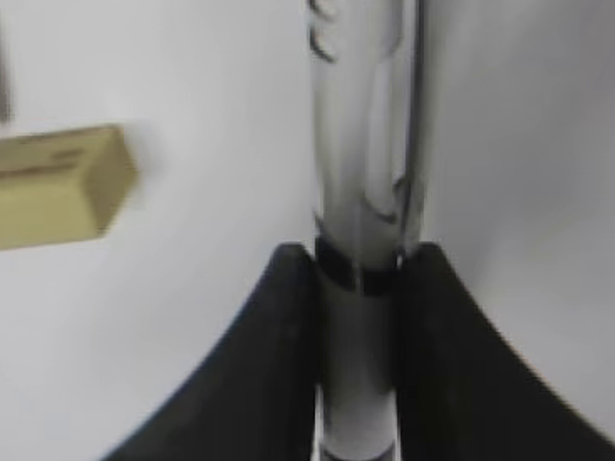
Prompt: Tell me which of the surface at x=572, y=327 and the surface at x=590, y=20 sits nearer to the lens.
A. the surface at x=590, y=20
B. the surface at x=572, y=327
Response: A.

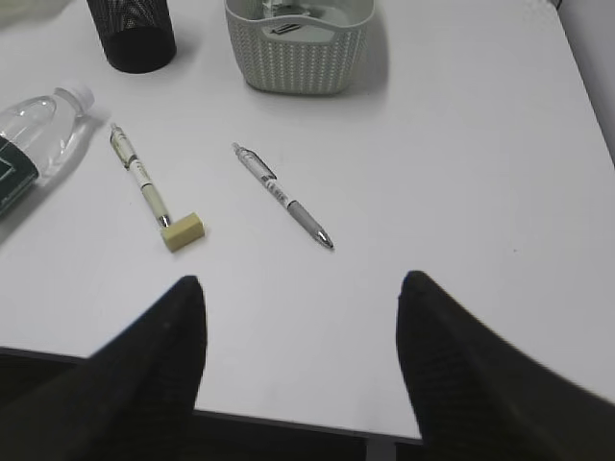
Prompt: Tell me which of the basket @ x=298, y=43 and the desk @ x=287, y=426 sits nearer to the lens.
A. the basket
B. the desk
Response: B.

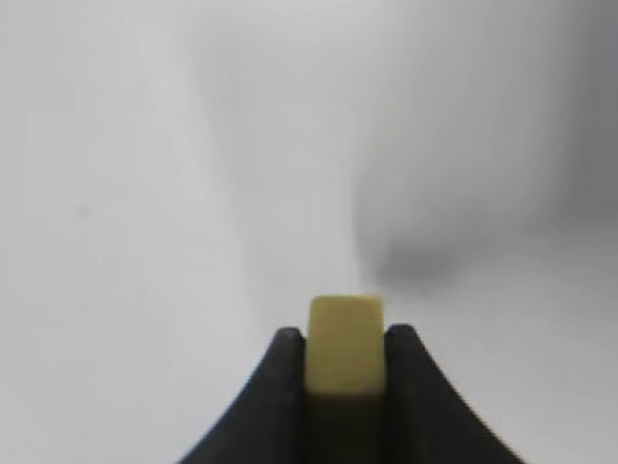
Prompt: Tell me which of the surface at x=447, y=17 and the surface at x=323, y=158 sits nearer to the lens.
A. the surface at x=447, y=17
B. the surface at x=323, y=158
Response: A.

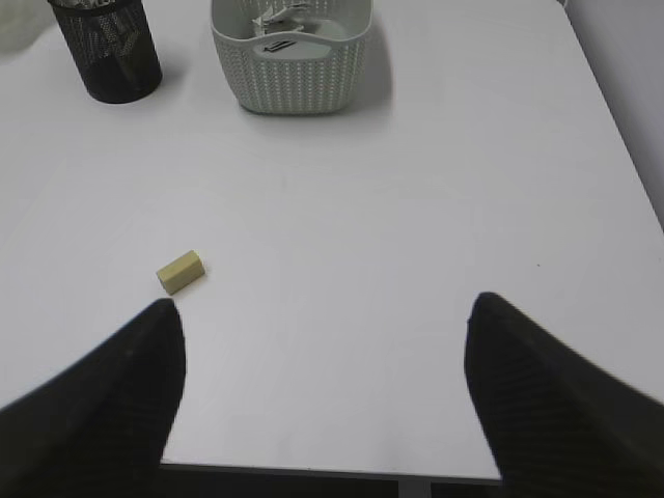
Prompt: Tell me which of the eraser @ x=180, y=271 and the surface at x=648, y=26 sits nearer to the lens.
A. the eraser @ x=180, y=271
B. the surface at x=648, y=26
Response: A.

